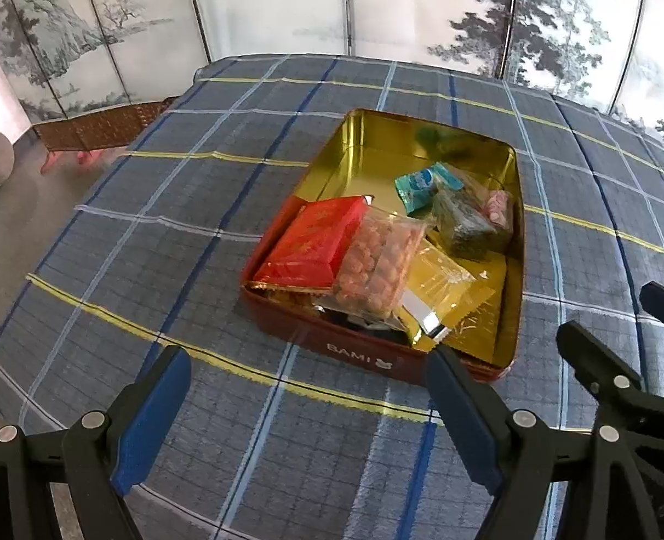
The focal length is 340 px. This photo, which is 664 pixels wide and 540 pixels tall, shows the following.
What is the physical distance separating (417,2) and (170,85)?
3.190ft

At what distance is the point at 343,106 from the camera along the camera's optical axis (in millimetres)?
419

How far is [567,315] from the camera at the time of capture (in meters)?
0.234

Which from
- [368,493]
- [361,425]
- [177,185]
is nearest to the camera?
[368,493]

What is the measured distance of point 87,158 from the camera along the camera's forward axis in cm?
147.8

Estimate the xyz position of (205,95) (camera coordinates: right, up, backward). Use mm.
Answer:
(-205, 287, -472)

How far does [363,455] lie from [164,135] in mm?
455

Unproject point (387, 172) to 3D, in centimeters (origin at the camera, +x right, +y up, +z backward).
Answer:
(5.8, 9.9, -33.4)

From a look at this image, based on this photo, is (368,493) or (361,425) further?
(361,425)

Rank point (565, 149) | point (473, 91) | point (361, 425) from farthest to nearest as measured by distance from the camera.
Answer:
point (473, 91) → point (565, 149) → point (361, 425)

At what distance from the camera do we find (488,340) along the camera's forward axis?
0.721ft

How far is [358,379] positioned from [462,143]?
0.814ft

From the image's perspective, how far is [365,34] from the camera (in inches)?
34.23

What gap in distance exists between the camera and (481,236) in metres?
0.239

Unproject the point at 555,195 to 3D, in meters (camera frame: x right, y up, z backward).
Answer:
(0.254, 0.080, -0.315)

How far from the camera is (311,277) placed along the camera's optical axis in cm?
20.7

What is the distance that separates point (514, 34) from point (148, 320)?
111.1 cm

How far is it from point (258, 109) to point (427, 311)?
1.217 feet

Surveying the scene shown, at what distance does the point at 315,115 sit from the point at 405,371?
1.122 feet

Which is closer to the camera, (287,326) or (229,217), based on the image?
(287,326)

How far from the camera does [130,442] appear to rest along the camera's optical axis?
0.061m

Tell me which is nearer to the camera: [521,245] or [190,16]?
[521,245]

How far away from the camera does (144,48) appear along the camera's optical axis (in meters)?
0.943
